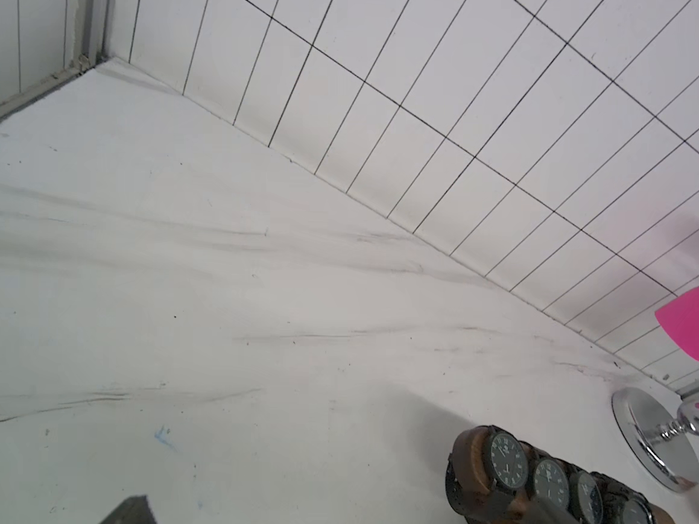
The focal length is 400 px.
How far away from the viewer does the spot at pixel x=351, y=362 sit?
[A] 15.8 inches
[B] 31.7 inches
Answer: [A] 15.8 inches
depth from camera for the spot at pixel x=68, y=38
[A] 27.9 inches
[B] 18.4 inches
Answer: [B] 18.4 inches
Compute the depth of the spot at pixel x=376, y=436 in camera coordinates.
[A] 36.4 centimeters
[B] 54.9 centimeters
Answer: [A] 36.4 centimeters
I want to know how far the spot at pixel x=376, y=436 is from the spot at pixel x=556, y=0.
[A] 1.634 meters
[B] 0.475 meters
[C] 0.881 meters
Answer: [B] 0.475 meters
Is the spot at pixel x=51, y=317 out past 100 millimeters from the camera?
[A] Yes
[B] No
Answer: [A] Yes
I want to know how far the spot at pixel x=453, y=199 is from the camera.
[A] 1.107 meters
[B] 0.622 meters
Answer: [B] 0.622 meters
